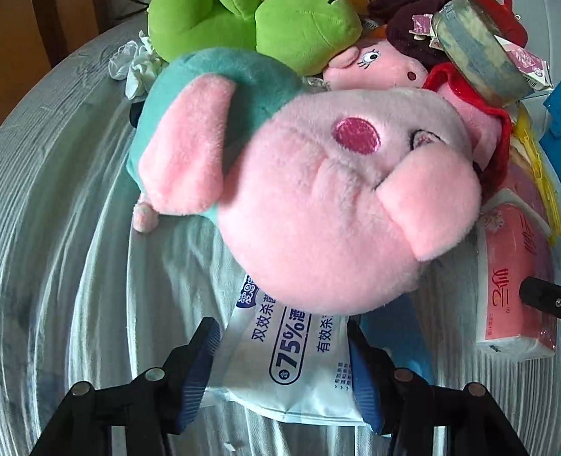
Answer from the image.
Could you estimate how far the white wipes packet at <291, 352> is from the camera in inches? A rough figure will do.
About 4 inches.

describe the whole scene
A pile of plush toys and packaged items sits on a shiny, wrinkled grey-green covering. A large pink plush is in the middle, with a green plush and a smaller pink one behind it, a tin can at the upper right and a pink and white package on the right. Black gripper fingers reach in from the bottom on either side of a white packet with blue print.

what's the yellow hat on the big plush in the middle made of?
The hat on the big plush is teal, not yellow, and it looks like soft plush fabric.

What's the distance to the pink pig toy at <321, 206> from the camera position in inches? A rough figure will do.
About 3 inches.

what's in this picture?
A gripper's two dark fingers are around a white packet on a grey, wrinkled surface, with a big pink plush lying over its top end and more toys and packaging behind.

